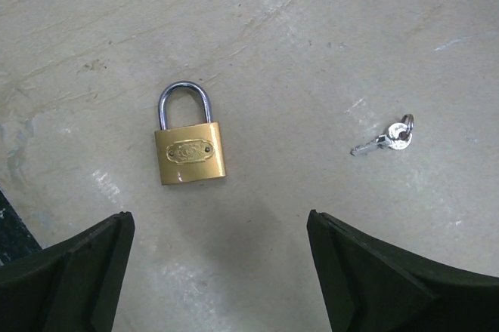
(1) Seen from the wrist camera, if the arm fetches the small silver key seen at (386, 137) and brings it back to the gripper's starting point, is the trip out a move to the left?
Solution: No.
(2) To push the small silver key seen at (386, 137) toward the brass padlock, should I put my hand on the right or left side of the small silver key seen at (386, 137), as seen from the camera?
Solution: Right.
